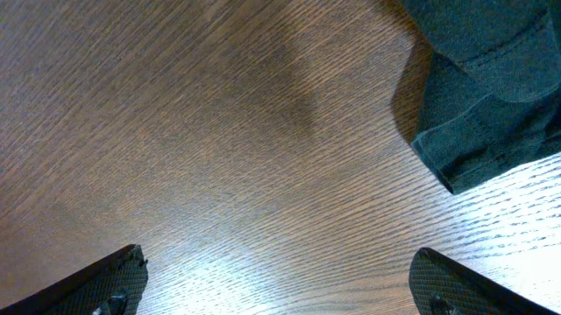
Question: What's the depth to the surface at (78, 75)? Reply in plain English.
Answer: Maybe 157 mm.

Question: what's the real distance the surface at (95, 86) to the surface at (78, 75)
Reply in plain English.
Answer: It comes to 11 mm.

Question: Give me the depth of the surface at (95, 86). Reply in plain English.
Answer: Looks like 158 mm.

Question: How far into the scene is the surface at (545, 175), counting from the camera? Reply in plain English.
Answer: It's 129 mm away.

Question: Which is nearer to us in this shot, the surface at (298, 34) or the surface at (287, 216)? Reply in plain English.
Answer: the surface at (298, 34)

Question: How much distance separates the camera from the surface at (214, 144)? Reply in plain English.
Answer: Close to 157 mm.

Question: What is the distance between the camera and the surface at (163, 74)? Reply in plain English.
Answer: It's roughly 147 mm from the lens.

